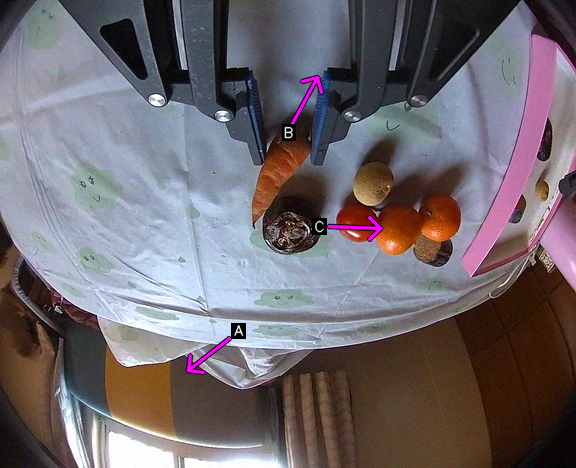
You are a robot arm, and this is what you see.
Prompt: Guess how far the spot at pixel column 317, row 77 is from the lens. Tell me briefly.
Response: The camera is 0.099 metres from the spot at pixel column 317, row 77.

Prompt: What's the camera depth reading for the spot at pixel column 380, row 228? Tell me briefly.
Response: Roughly 0.149 metres from the viewpoint.

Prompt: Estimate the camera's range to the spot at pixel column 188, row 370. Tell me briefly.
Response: Roughly 0.695 metres.

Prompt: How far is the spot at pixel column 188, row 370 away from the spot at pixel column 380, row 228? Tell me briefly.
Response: About 0.976 metres apart.

